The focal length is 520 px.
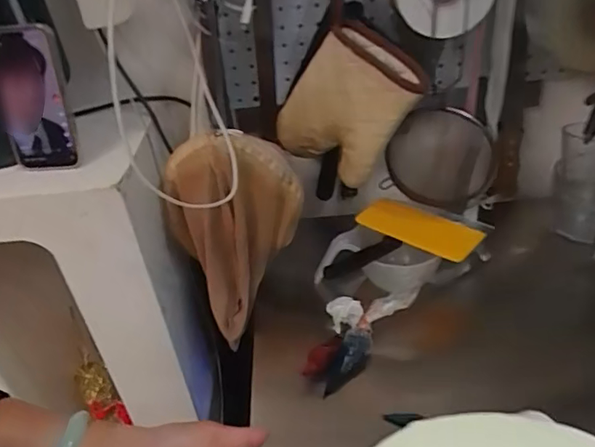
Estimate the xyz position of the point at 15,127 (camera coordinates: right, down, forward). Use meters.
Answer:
(-0.337, -0.114, 0.617)

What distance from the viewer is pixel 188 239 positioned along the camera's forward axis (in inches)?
28.37

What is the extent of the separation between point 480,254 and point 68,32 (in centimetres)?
73.7

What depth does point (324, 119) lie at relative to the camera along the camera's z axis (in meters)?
0.659

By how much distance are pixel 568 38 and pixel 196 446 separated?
72.2cm

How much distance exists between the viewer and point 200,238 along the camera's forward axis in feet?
2.282

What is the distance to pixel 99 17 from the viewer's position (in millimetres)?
579

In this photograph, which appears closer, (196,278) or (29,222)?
(29,222)

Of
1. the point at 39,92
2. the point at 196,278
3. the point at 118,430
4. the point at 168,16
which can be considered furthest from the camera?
the point at 196,278

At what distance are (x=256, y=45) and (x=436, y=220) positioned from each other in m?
0.365

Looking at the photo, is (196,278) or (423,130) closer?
(423,130)

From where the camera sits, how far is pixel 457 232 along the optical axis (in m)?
0.704

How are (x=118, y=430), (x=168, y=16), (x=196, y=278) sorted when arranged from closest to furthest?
1. (x=118, y=430)
2. (x=168, y=16)
3. (x=196, y=278)

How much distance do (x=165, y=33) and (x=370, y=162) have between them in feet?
1.074

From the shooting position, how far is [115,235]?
0.639 metres

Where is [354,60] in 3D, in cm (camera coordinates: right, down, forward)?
(6.5, -18.5, 59.4)

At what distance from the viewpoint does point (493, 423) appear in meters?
0.308

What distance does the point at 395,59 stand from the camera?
0.608 meters

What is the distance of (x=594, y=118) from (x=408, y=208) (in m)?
0.258

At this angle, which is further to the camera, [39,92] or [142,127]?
[142,127]

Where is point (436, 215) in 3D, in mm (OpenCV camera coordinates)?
(200, -11, 752)

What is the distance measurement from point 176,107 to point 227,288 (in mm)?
314

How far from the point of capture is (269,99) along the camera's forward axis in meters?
0.815
